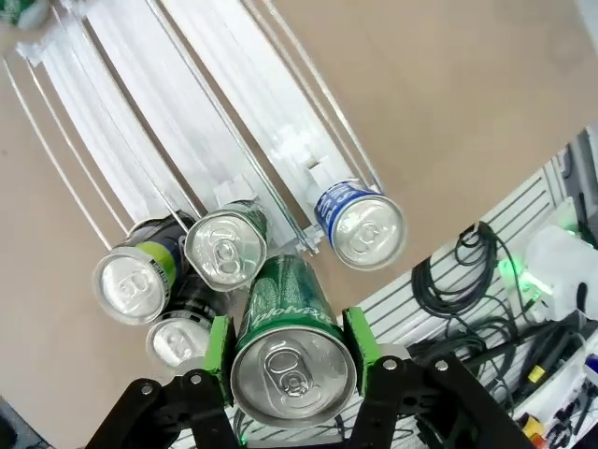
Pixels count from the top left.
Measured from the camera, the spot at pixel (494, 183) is 37.0 cm away.
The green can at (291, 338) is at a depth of 12.2 cm.
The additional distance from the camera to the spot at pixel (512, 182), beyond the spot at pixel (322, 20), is 7.1 cm.
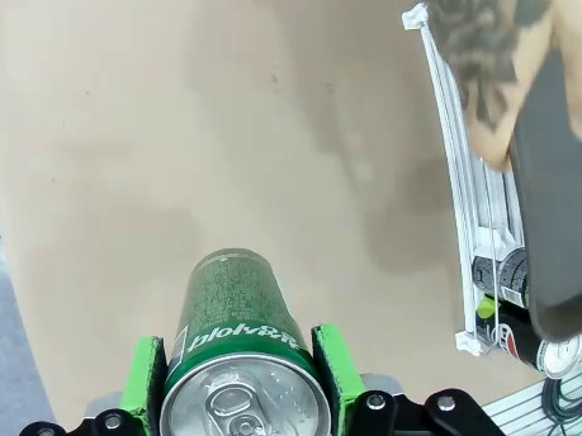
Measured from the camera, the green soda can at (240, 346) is 12.5 cm away.
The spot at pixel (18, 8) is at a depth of 39.5 cm.
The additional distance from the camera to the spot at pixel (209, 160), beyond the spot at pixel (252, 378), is 31.9 cm.
